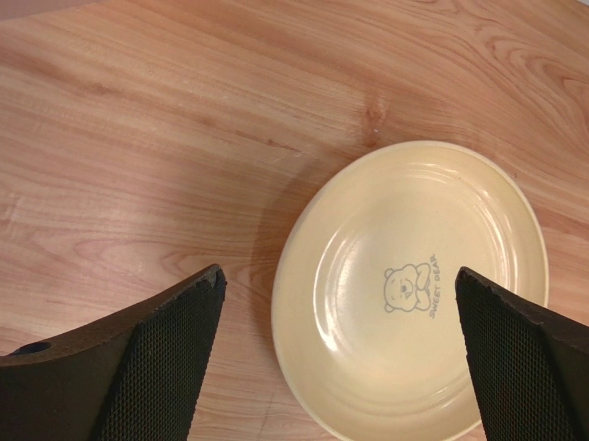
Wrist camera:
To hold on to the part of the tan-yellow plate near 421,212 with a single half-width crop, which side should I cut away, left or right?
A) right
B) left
B) left
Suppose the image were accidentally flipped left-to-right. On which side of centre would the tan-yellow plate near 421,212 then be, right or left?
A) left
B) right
A) left
